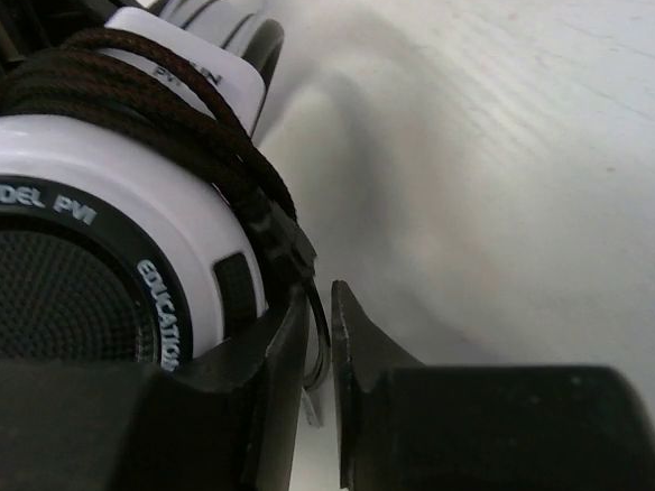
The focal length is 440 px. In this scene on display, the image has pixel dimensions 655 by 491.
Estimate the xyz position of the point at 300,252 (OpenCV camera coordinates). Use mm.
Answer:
(-8, 2, 127)

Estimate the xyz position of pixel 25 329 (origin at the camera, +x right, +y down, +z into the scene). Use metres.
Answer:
(-0.066, 0.018, 0.096)

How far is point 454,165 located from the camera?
0.516ft

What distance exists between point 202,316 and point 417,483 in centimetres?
7.9

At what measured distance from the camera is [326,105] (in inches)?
8.39

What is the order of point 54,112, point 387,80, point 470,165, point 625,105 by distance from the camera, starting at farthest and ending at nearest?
point 387,80 → point 470,165 → point 625,105 → point 54,112

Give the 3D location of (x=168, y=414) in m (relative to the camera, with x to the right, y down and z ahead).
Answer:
(-0.015, 0.016, 0.041)

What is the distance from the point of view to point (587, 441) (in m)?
0.030

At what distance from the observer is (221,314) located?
0.338 ft

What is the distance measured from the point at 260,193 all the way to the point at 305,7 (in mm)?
171

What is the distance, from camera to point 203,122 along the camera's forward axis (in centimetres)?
10.7

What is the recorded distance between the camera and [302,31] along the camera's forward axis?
0.238 m

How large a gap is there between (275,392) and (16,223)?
0.214 ft

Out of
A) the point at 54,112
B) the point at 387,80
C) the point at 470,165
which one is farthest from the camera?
the point at 387,80

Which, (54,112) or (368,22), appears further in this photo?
(368,22)

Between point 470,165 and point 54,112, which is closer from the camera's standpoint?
point 54,112

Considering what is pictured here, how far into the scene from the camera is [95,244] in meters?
0.095

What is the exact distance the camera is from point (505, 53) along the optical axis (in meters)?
0.150

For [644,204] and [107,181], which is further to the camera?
[644,204]

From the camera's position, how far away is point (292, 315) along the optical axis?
111 mm

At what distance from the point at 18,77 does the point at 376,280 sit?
0.420 ft

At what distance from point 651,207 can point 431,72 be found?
0.309ft
